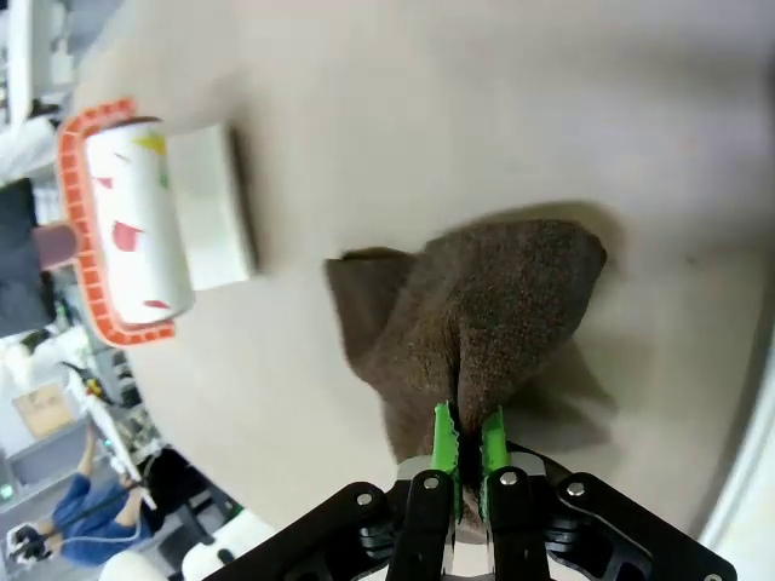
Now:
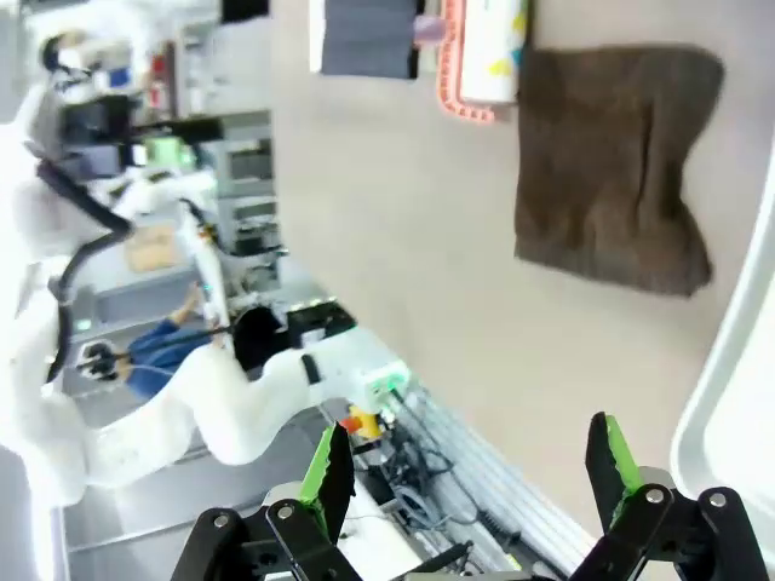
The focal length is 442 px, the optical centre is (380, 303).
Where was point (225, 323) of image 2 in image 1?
[137, 477]
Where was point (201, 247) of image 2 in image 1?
[91, 403]
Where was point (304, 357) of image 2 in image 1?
[220, 552]
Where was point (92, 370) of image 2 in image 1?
[26, 555]
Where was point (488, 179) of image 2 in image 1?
[347, 417]
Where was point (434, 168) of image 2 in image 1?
[280, 395]
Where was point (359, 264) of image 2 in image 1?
[237, 472]
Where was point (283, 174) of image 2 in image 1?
[134, 365]
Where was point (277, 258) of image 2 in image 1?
hidden
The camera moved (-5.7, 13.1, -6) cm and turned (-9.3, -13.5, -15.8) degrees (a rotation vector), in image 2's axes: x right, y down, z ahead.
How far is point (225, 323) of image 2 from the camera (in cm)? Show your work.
Match in image 1: (137, 477)
Lens distortion: too large to triangulate
Depth ~ 217.1 cm
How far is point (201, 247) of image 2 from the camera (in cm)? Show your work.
Match in image 1: (91, 403)
Lens distortion: too large to triangulate
Depth ~ 231.5 cm
